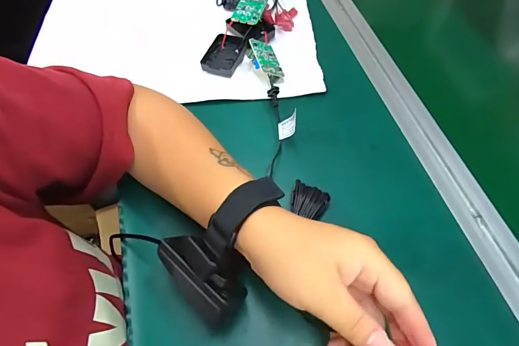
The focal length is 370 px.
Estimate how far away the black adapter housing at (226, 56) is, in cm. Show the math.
Opposite edges: (237, 36), (212, 74)
Real size ≈ 5.5 cm
Apparent size = √((237 − 212)² + (74 − 36)²) = 45 px
Depth = focal length × real size ÷ apparent size = 370 × 5.5 ÷ 45 = 45.2 cm
